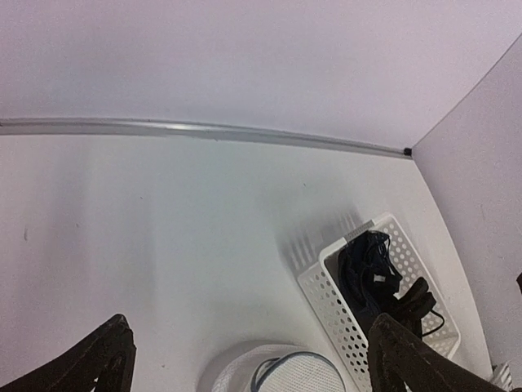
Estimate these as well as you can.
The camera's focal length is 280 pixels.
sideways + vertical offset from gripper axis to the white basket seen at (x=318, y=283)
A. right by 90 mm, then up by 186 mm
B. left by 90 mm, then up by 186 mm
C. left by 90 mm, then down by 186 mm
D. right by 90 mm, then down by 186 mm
D. right by 90 mm, then down by 186 mm
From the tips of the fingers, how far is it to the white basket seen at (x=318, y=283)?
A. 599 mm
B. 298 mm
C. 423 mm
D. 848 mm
B. 298 mm
